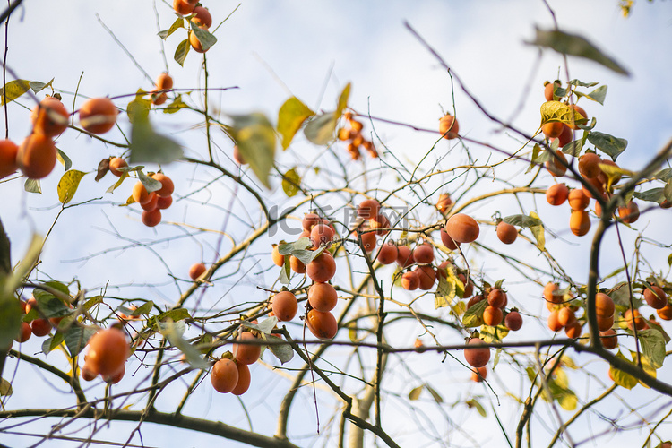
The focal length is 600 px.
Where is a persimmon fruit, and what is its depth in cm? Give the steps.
Pixel: (36, 156)
Edge pixels: (32, 178), (40, 133)
Size in the image = sqrt((40 - 32)^2 + (178 - 133)^2) = 46 px
True size ≈ 5.9 cm
Depth = focal length * true size / size in the image = 600 * 5.9 / 46 = 77.0 cm
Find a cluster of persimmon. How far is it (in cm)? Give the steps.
Pixel: (236, 365)
Edge pixels: (220, 392), (255, 323)
Size in the image = sqrt((255 - 220)^2 + (392 - 323)^2) = 77 px
True size ≈ 14.0 cm
Depth = focal length * true size / size in the image = 600 * 14.0 / 77 = 109.1 cm
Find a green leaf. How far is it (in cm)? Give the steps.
Pixel: (576, 48)
Edge pixels: (537, 32), (629, 73)
Size in the image = sqrt((629 - 537)^2 + (73 - 32)^2) = 101 px
True size ≈ 9.5 cm
Depth = focal length * true size / size in the image = 600 * 9.5 / 101 = 56.4 cm
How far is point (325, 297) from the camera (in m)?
1.081
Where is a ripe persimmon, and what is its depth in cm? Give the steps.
Pixel: (107, 351)
Edge pixels: (97, 374), (118, 330)
Size in the image = sqrt((118 - 97)^2 + (374 - 330)^2) = 49 px
True size ≈ 6.6 cm
Depth = focal length * true size / size in the image = 600 * 6.6 / 49 = 80.8 cm
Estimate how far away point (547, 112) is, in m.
1.169
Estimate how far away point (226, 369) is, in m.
1.049
